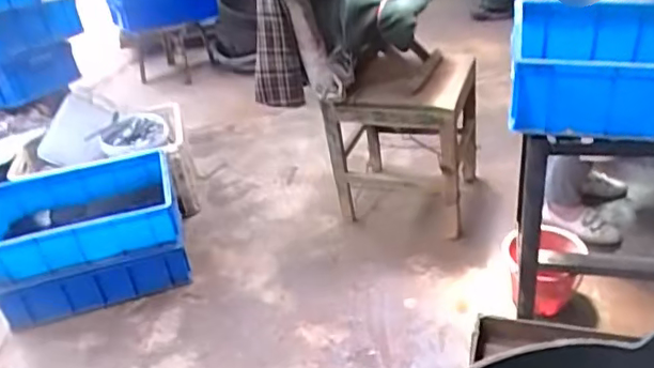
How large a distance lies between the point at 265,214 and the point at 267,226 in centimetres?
6.3

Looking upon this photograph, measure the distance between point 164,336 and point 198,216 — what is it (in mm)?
630

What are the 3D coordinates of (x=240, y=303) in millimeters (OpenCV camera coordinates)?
(-260, 365, 1857)

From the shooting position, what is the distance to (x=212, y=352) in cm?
173.4

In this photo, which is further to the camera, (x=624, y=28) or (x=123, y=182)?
(x=123, y=182)

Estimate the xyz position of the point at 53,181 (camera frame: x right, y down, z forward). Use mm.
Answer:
(-939, -9, 2166)

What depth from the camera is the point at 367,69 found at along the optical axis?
1.932 meters

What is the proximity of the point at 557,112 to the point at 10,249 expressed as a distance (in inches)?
61.01

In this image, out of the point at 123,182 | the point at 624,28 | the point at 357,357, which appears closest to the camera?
the point at 624,28

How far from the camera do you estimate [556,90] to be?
1014 millimetres

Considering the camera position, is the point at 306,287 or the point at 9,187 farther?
the point at 9,187

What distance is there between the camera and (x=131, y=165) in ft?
7.014

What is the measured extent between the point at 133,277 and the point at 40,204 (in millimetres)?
528

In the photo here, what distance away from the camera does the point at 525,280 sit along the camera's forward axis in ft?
4.199

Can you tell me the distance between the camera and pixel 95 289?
6.224 feet

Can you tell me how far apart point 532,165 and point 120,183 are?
1.470 meters

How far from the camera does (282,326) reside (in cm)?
171.6

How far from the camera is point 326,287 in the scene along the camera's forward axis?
1.895 m

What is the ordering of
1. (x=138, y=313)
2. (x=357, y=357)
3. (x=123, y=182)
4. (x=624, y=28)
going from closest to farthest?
(x=624, y=28) < (x=357, y=357) < (x=138, y=313) < (x=123, y=182)

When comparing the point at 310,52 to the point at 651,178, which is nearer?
the point at 310,52

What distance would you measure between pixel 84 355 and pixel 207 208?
73.1cm

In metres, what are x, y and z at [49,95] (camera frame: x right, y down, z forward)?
(-1.136, -0.363, 2.583)

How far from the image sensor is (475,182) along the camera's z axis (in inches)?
87.90
